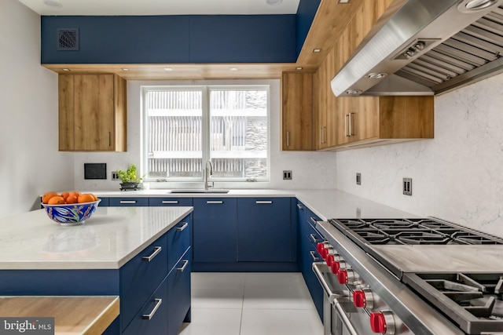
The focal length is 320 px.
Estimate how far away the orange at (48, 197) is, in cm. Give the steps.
Edges: (42, 202), (55, 192)
Actual size ≈ 9.3 cm
Size in the image = √((55 − 42)² + (202 − 192)²) = 16 px
Depth = focal length × actual size ÷ size in the image = 320 × 9.3 ÷ 16 = 186.0 cm
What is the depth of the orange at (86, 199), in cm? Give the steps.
Edges: (77, 199), (95, 197)
Actual size ≈ 10.1 cm
Size in the image = √((95 − 77)² + (199 − 197)²) = 18 px
Depth = focal length × actual size ÷ size in the image = 320 × 10.1 ÷ 18 = 179.6 cm
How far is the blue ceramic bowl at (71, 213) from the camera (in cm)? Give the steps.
Edges: (43, 206), (100, 200)
Actual size ≈ 30.9 cm
Size in the image = √((100 − 43)² + (206 − 200)²) = 57 px
Depth = focal length × actual size ÷ size in the image = 320 × 30.9 ÷ 57 = 173.5 cm
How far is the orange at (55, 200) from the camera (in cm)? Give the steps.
Edges: (47, 202), (64, 200)
Actual size ≈ 9.0 cm
Size in the image = √((64 − 47)² + (202 − 200)²) = 17 px
Depth = focal length × actual size ÷ size in the image = 320 × 9.0 ÷ 17 = 169.4 cm
